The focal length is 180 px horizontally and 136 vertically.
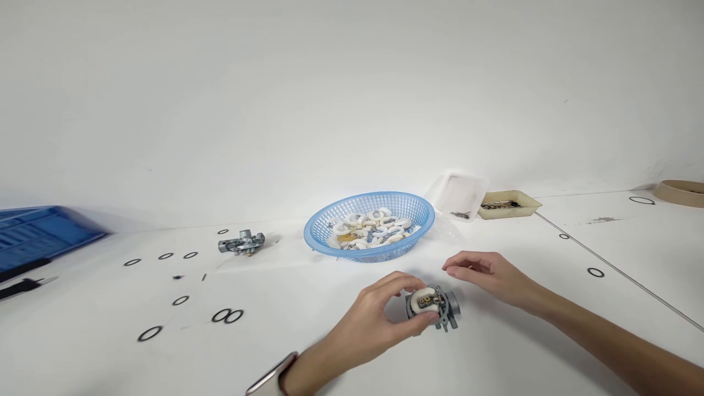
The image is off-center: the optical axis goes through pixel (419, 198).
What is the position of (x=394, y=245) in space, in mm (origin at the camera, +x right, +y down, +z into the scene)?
(-46, 115, 321)

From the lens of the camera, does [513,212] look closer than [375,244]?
No

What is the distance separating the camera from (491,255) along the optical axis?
0.815ft

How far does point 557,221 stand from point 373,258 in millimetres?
503

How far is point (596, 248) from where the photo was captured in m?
0.391

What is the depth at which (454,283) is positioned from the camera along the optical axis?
1.056ft

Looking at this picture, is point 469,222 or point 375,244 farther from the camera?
point 469,222

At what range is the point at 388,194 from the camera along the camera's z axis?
51.6 centimetres

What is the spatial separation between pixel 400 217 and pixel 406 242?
192 mm

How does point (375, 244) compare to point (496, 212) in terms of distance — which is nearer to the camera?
point (375, 244)

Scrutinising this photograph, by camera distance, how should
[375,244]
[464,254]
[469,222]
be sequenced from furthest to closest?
[469,222]
[375,244]
[464,254]

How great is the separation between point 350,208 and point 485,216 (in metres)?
0.388

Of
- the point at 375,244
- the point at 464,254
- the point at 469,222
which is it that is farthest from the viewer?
the point at 469,222

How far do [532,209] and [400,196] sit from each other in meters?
0.381

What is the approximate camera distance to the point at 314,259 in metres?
0.396

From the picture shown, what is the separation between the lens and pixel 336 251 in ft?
1.014

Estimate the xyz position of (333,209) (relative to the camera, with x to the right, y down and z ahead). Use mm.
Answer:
(-228, 40, 462)

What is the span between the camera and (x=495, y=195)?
0.591 m

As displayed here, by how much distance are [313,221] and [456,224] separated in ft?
1.147

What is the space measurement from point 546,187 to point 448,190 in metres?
0.371

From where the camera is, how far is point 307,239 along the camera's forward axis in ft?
1.091

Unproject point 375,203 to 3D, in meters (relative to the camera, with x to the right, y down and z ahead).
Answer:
(-0.132, 0.022, 0.524)

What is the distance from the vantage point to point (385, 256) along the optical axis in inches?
13.65
